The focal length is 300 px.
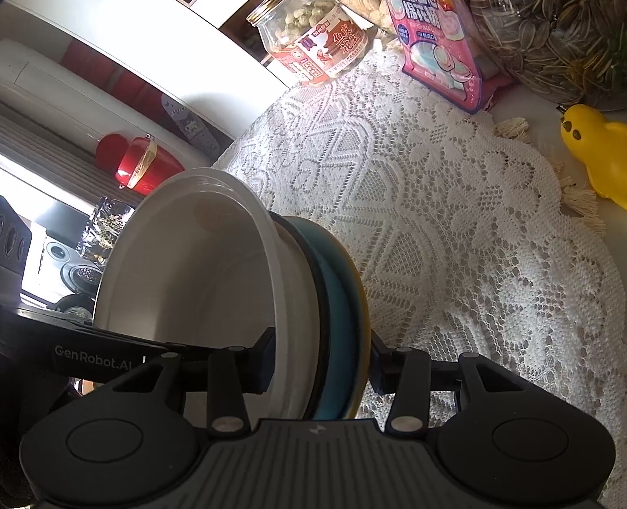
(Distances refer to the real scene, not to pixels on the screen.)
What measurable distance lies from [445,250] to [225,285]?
12.9 cm

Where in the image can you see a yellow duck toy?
(602,152)

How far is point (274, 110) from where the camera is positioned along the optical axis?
44.5cm

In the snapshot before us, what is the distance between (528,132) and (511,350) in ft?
0.461

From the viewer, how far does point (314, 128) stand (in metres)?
0.331

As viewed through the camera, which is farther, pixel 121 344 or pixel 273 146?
pixel 273 146

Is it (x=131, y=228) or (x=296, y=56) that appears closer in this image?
(x=131, y=228)

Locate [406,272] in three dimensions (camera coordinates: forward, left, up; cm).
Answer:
(18.2, -5.8, -1.1)

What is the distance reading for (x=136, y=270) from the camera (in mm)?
143

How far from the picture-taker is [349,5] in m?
0.262

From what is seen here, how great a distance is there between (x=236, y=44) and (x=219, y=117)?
443mm

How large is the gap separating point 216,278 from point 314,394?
10.1 cm

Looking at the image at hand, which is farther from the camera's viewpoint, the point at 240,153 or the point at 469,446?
the point at 240,153

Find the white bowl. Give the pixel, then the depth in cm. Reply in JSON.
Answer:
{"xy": [191, 274], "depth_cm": 15.9}

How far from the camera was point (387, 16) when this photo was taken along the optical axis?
243mm

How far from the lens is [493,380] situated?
6.8 centimetres

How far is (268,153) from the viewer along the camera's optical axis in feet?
1.242

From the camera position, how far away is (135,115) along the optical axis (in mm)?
1378

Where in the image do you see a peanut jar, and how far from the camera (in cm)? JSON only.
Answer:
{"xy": [313, 38], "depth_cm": 30.3}

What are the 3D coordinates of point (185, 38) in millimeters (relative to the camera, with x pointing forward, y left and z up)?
(1129, 642, 1082)
